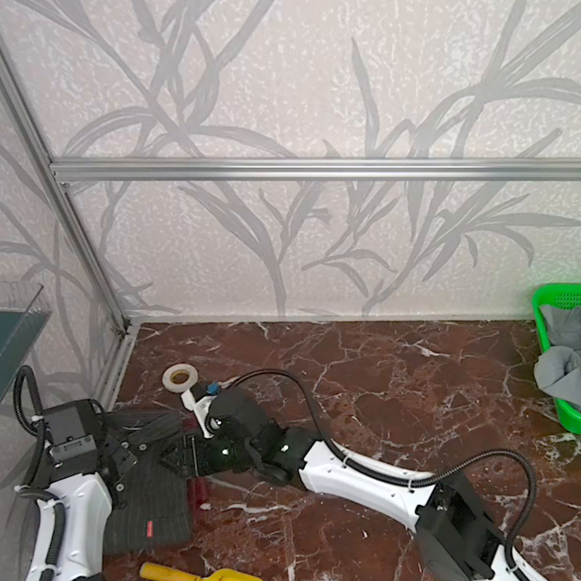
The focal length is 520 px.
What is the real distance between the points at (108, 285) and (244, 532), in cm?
65.8
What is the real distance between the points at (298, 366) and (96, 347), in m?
0.48
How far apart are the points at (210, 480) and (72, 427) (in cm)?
35.5
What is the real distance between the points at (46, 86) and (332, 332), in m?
0.71
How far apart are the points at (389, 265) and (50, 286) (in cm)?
70.4
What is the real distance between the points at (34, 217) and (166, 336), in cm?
36.8
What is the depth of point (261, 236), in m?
1.12
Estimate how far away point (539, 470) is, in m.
1.00
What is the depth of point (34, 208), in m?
0.96
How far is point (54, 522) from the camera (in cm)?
50.2
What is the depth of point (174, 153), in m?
0.97
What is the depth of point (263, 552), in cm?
89.4
